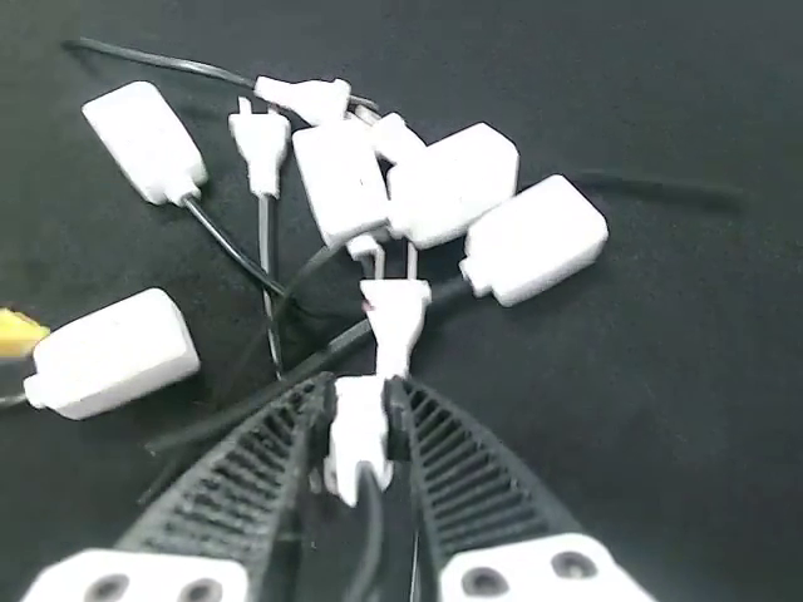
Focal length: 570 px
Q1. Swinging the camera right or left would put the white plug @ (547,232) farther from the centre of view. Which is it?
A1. left

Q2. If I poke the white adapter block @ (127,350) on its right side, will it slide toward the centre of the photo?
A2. no

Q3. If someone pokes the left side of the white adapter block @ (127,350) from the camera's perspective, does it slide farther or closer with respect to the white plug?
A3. closer

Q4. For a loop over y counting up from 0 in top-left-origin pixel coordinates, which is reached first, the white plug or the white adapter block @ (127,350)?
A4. the white plug

